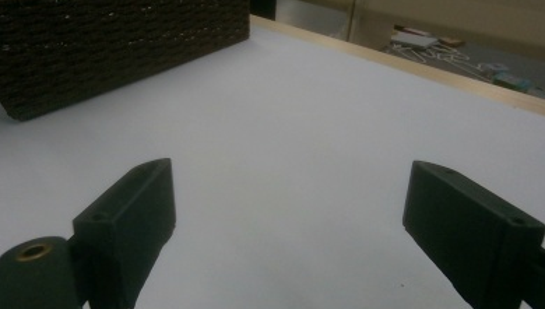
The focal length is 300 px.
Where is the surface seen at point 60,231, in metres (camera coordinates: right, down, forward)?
(-0.166, 0.060, 0.231)

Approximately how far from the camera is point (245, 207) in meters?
0.253

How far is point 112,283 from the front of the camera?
66 mm

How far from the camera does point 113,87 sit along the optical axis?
39.4 cm

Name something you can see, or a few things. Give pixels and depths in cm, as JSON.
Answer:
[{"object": "basket", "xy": [106, 42], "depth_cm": 36.6}]

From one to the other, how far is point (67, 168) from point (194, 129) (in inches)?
5.08

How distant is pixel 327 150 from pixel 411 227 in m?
0.217

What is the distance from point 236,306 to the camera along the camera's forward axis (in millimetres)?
192

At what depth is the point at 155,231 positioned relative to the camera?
0.082 meters

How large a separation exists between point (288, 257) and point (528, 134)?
0.302 metres

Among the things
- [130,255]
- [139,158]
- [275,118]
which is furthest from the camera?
[275,118]

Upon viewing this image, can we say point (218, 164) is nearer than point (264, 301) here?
No

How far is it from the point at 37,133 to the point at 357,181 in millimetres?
344

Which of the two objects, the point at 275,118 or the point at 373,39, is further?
the point at 373,39

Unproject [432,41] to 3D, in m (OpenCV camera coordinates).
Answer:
(1.148, -0.815, 2.209)

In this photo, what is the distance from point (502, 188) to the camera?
0.274 meters

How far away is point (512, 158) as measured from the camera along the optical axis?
30.4 centimetres

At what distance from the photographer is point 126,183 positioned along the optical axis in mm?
78
